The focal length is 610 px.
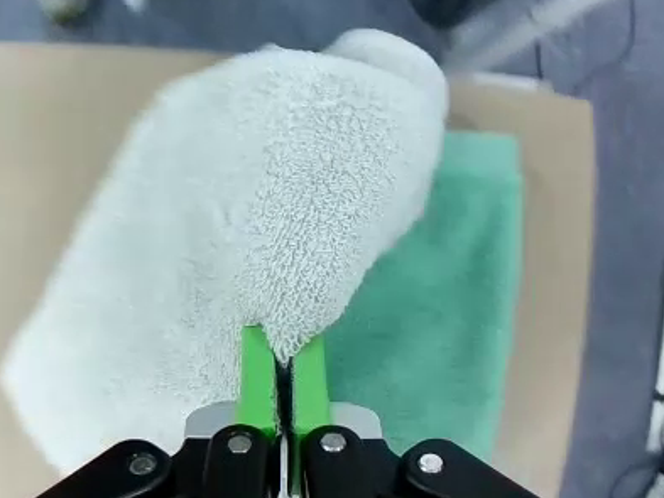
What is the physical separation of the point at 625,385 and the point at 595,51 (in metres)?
0.791

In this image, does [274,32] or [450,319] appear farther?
[274,32]

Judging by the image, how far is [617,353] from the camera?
1340 mm

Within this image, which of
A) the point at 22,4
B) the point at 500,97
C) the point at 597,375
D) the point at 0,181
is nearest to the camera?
the point at 0,181

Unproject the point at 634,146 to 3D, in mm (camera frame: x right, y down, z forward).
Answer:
(725, -231, 1327)

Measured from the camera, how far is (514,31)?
852mm

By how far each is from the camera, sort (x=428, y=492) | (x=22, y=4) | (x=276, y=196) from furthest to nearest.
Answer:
(x=22, y=4) → (x=276, y=196) → (x=428, y=492)

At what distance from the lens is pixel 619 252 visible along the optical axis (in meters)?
1.328

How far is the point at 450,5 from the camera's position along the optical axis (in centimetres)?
110.0

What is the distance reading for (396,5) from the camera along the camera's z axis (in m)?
1.216

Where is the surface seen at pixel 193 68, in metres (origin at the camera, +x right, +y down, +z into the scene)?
(-0.066, -0.087, 0.282)

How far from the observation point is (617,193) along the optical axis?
132.1 cm

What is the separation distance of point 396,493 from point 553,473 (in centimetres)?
26.7

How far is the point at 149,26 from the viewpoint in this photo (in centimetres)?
113.0

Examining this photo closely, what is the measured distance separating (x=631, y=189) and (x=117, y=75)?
1330 mm

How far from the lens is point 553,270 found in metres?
0.320

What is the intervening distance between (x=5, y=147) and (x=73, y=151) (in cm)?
3.5

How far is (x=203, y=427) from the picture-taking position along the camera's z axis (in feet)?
0.379

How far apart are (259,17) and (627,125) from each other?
0.882 meters

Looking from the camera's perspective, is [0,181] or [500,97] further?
[500,97]

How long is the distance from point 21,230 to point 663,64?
4.998 feet

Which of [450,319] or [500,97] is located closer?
[450,319]

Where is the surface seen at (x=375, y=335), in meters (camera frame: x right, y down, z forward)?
(0.020, 0.039, 0.273)
